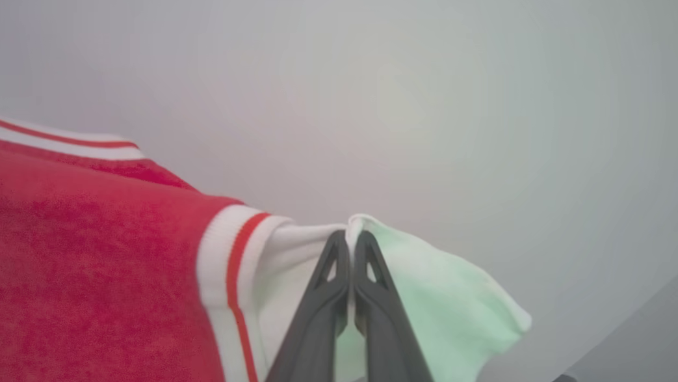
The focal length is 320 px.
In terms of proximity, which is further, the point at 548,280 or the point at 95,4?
the point at 548,280

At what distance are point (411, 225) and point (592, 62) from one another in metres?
0.200

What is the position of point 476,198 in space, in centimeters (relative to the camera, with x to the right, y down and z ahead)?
(8.6, 0.4, 19.9)

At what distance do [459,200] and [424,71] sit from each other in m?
0.107

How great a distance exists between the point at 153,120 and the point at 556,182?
25.3 cm

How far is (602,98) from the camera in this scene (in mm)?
243

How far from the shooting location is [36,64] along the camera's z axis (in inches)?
7.41

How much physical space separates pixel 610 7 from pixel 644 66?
0.180 ft

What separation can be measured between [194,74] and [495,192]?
0.191 m

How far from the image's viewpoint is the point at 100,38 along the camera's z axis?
176mm

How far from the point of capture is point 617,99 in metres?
0.243

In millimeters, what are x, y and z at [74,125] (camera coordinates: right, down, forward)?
(-174, -43, 208)

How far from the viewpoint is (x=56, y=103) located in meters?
0.201

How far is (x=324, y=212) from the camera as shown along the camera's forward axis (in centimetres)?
22.0

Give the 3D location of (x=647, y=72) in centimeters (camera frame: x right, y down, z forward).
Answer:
(24.9, -9.5, 24.1)

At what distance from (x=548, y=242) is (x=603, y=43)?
0.558 ft

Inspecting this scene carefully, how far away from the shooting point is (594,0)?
23.6cm

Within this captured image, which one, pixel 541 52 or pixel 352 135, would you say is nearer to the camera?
pixel 352 135

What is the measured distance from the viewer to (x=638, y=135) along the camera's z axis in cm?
24.3

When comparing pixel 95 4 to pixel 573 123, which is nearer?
pixel 95 4

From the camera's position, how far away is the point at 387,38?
0.243 m
